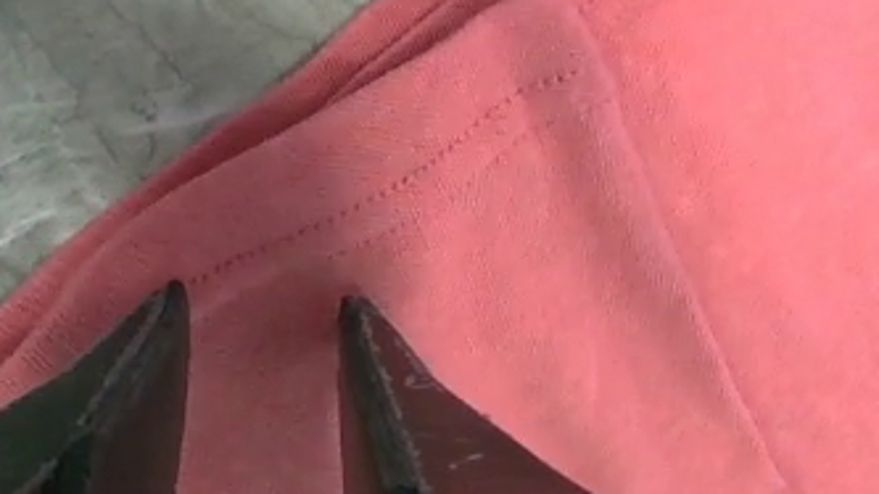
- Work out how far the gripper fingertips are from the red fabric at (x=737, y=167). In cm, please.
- 8.6 centimeters
